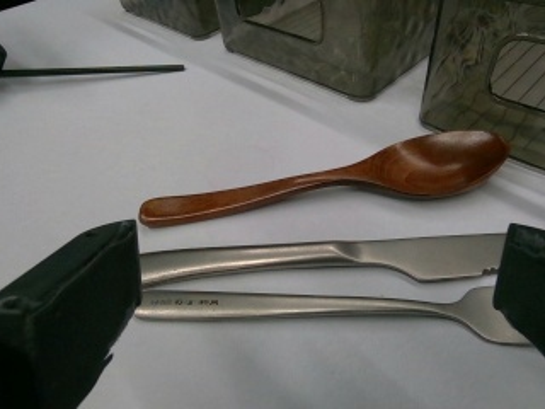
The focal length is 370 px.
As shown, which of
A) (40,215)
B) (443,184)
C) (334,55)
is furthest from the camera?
(334,55)

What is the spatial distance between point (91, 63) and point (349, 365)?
333 millimetres

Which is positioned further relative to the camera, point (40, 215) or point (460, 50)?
point (40, 215)

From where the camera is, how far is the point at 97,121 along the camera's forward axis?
10.40 inches

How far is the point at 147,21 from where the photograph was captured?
38.7 centimetres

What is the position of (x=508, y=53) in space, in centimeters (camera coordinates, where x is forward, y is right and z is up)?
(25.5, 16.6, 10.6)

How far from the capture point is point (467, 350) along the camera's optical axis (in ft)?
0.422

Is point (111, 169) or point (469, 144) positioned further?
point (111, 169)

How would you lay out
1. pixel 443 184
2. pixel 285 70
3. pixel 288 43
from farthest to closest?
pixel 285 70 → pixel 288 43 → pixel 443 184

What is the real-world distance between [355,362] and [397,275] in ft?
0.135

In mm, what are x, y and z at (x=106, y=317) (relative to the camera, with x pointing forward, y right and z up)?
(72, -32, -22)

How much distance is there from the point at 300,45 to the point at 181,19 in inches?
5.87

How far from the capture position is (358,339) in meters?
0.137

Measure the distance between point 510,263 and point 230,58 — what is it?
27.6cm

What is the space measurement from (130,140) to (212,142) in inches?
2.26

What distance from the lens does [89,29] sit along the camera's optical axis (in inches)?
15.35

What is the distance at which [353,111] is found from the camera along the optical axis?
0.765ft

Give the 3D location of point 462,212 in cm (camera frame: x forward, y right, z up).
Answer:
(17.0, 8.8, -0.4)

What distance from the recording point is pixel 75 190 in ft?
0.713

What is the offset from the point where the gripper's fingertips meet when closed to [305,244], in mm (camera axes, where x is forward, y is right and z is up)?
(52, 4, -11)

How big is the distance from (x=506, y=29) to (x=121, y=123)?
23.1 centimetres

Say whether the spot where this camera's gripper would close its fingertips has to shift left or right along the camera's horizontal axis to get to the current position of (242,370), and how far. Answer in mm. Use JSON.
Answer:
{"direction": "left", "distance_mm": 22}

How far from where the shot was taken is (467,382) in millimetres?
122

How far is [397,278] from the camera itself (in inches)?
5.96

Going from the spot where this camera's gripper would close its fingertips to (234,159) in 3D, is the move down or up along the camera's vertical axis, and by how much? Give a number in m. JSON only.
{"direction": "up", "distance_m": 0.033}

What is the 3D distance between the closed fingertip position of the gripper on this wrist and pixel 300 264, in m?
0.052

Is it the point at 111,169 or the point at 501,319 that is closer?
the point at 501,319
